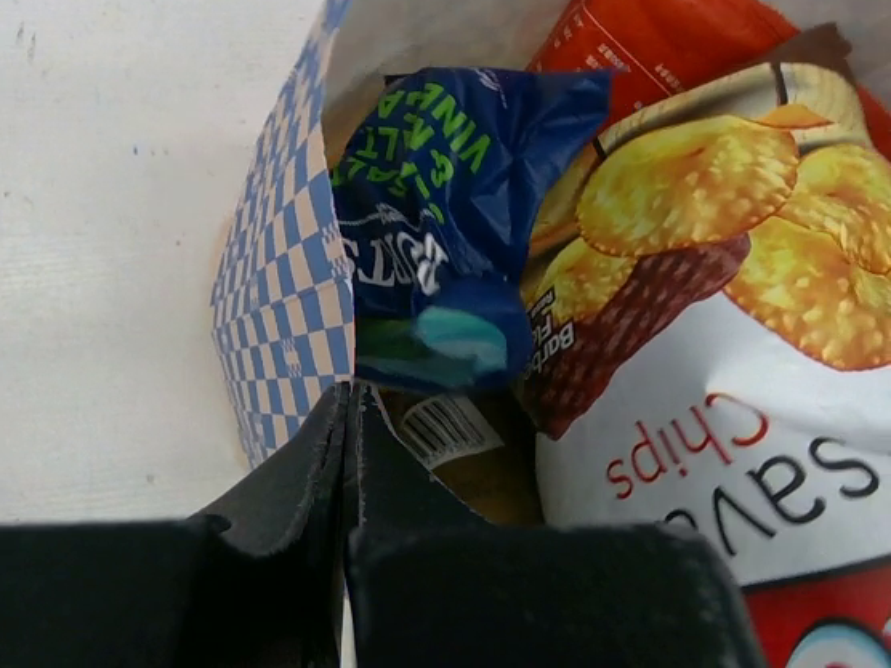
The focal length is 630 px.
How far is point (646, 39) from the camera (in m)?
0.24
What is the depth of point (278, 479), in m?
0.09
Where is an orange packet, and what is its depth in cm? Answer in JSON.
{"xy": [661, 12], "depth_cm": 23.4}
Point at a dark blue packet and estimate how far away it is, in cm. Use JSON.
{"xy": [444, 175], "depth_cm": 21.0}
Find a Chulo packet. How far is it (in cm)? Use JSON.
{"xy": [707, 383], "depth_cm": 17.4}
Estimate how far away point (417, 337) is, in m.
0.20
